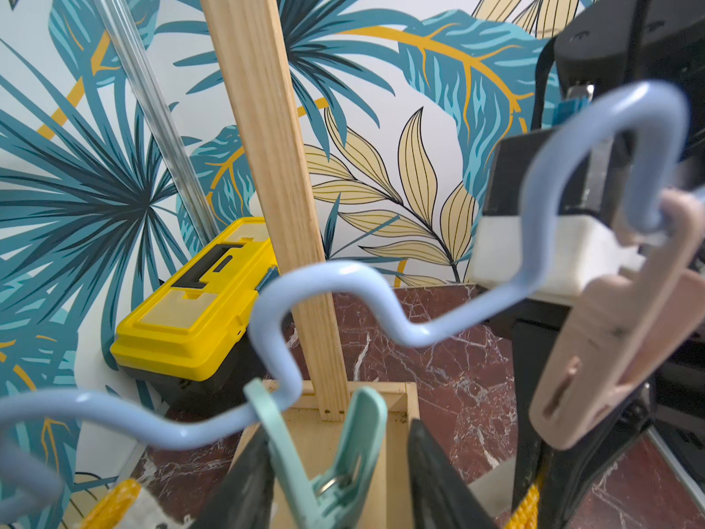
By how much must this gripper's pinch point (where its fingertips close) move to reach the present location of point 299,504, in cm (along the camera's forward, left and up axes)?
(-1.2, 1.1, -1.3)

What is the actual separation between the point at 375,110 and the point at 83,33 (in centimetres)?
47.4

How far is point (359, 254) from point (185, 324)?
413 mm

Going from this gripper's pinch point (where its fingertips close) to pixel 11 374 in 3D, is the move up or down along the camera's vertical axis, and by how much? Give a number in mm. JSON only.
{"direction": "down", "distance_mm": 71}

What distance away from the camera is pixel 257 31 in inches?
7.61

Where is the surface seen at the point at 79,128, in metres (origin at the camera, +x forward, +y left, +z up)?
(0.424, 0.411, 0.192)

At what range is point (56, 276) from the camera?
38.3 cm

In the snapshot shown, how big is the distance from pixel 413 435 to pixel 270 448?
0.135ft

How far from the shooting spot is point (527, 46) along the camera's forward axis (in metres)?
0.477

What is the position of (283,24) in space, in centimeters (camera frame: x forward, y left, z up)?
(47.8, 11.3, 36.8)

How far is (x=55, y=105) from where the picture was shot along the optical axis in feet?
1.293

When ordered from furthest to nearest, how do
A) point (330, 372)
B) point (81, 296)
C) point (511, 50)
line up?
point (511, 50) → point (81, 296) → point (330, 372)

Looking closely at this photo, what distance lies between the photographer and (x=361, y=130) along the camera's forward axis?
0.557 m

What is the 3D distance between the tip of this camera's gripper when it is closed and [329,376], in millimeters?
311

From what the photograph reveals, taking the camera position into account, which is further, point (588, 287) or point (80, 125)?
point (80, 125)

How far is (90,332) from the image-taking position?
42.1cm

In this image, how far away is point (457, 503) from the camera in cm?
6.4

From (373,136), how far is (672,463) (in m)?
0.592

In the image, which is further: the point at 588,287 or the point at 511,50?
the point at 511,50

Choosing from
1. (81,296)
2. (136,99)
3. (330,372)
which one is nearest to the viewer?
(330,372)

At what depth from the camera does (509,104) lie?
1.713ft

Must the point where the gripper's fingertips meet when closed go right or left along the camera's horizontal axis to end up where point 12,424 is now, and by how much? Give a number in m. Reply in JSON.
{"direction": "left", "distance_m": 0.087}

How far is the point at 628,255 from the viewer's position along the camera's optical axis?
3.66 inches

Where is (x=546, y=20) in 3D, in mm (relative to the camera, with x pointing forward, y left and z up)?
(459, -292, 345)

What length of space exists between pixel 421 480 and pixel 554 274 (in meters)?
0.063

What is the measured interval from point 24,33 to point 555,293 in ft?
2.057
